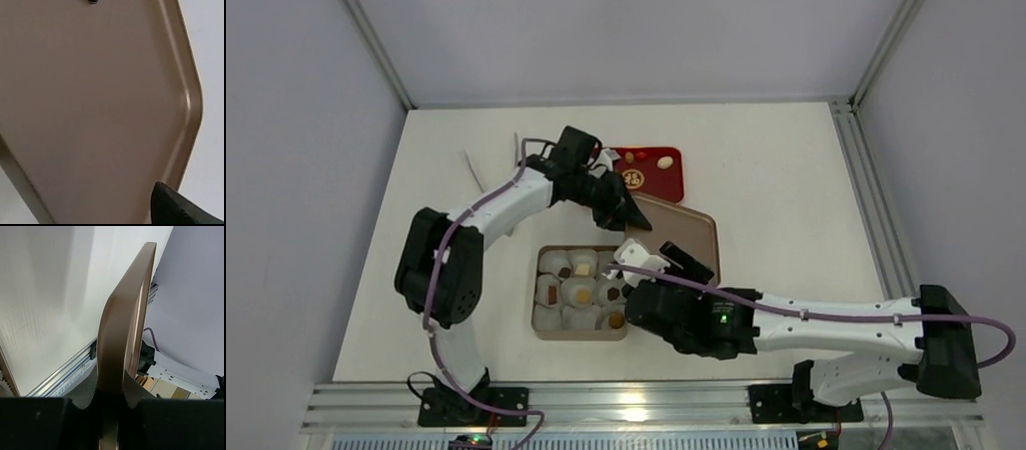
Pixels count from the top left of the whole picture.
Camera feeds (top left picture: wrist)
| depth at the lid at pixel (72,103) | 19 cm |
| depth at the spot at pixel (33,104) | 16 cm |
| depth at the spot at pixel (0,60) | 15 cm |
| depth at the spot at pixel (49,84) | 17 cm |
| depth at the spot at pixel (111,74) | 22 cm |
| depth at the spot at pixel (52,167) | 17 cm |
